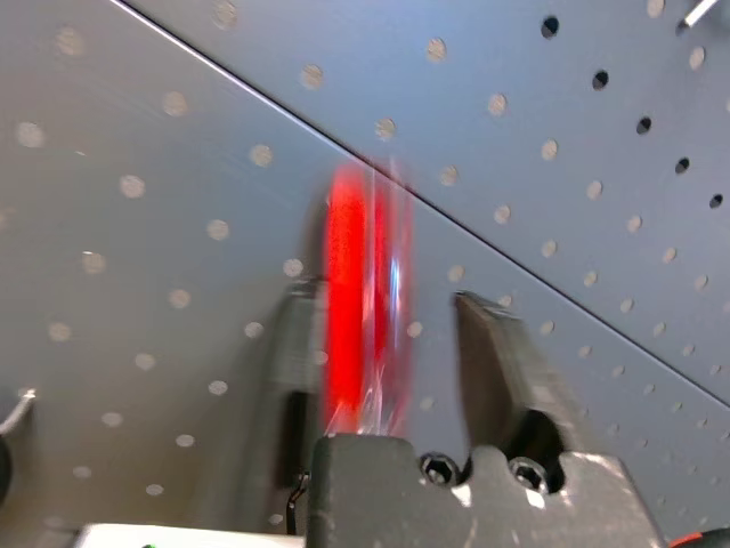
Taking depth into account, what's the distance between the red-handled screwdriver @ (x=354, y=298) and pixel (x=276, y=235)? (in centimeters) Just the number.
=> 3.0
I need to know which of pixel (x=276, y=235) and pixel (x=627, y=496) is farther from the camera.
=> pixel (x=276, y=235)
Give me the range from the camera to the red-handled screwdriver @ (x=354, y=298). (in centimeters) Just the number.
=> 14.0
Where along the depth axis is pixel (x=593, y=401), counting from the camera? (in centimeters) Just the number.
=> 19.2
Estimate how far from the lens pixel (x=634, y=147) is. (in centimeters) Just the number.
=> 15.6
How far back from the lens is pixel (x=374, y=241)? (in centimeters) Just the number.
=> 14.4
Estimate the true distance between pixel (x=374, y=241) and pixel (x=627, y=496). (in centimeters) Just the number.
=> 9.7
